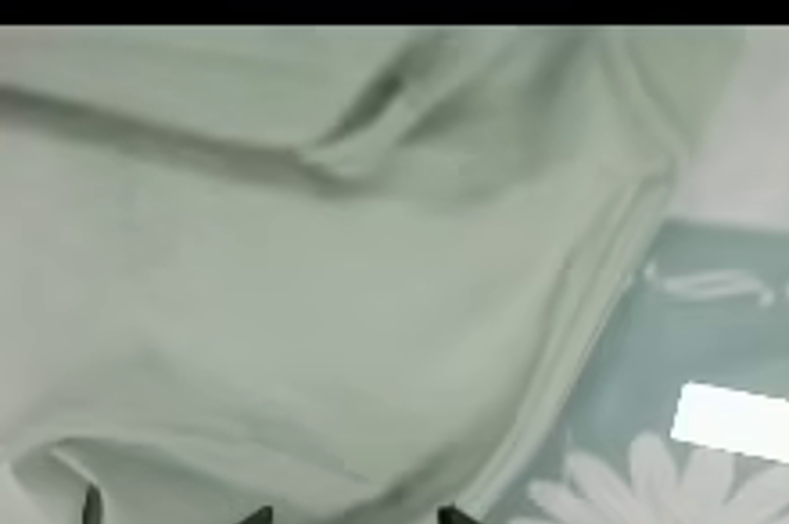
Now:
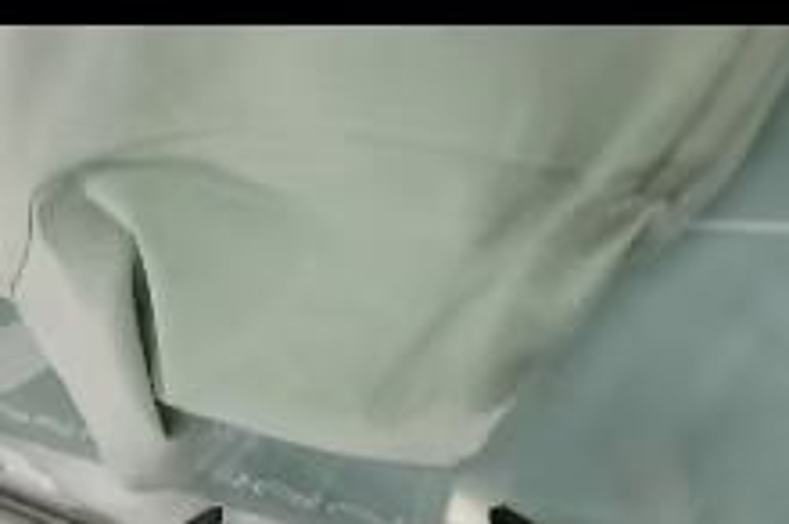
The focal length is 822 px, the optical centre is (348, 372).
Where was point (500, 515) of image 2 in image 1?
on the gripper
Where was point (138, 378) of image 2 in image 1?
out of view
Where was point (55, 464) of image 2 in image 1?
out of view
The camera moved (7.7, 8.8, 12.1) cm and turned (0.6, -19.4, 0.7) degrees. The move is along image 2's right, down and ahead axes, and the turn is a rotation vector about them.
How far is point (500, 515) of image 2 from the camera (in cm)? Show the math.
Same point in image 1: it moves with the camera, so can't triangulate
Depth ≈ 19.0 cm
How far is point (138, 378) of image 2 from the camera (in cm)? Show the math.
Same point in image 1: out of view, so can't triangulate
Depth ≈ 26.5 cm
